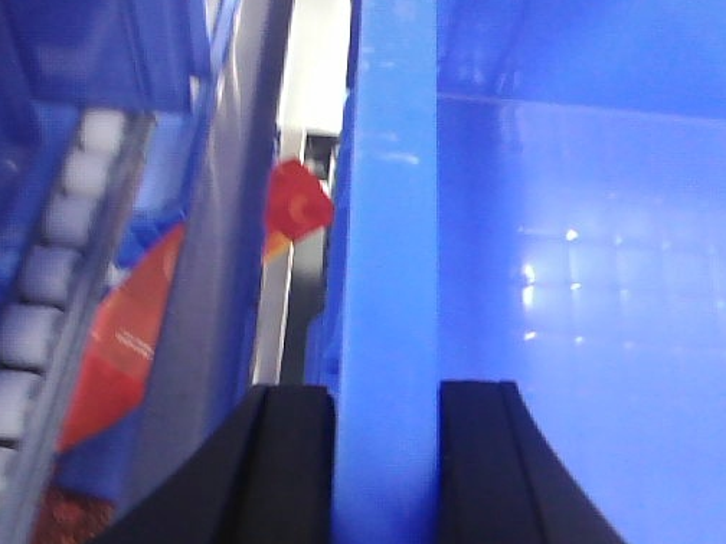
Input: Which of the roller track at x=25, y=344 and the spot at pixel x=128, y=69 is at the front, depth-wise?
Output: the roller track at x=25, y=344
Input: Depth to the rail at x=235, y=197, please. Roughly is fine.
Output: 38 centimeters
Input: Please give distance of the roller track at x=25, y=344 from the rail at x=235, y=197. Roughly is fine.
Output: 13 centimeters
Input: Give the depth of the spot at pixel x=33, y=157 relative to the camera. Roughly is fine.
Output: 42 centimeters
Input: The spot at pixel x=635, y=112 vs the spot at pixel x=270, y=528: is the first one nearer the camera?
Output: no
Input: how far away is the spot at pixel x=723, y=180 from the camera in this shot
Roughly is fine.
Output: 31 centimeters
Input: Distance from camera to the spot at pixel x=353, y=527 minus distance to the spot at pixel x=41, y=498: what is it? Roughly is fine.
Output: -24 centimeters
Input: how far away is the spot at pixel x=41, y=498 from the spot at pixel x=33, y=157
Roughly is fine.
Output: 20 centimeters
